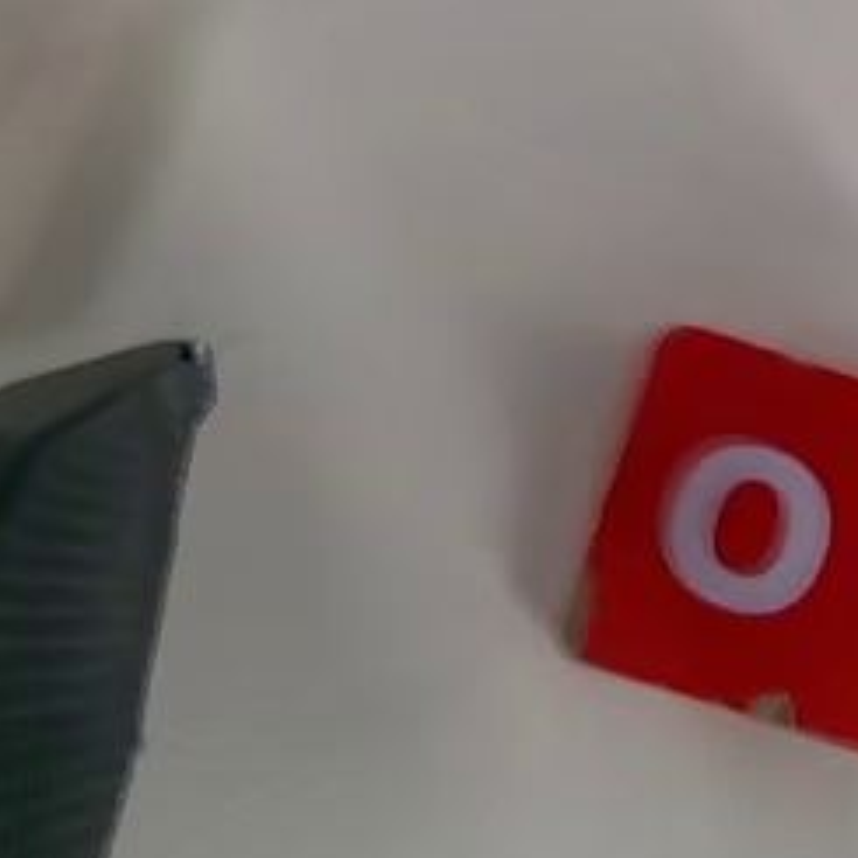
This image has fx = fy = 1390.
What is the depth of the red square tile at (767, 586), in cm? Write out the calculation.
Physical span ≈ 2.9 cm
Opposite edges: (732, 705), (832, 374)
Apparent span = √((832 - 732)² + (705 - 374)²) = 346 px
Depth = focal length × physical span / apparent span = 1390 × 2.9 / 346 = 11.7 cm
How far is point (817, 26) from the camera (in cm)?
13.9
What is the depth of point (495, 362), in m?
0.127
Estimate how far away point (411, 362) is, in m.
0.127
